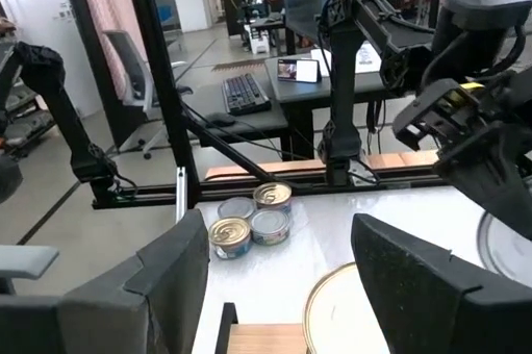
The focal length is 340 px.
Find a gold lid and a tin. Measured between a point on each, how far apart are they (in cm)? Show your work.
Gold lid: at (229, 229), depth: about 69.0 cm
Tin: at (271, 222), depth: about 71.0 cm
Gap in the image plane: about 8.7 cm
Depth gap = 71.0 - 69.0 = 2.0 cm
Total distance = sqrt(gap in the image plane^2 + depth gap^2) = sqrt(8.7^2 + 2.0^2) = 8.9 cm
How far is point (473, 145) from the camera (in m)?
0.26
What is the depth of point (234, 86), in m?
1.44
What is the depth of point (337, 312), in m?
0.18
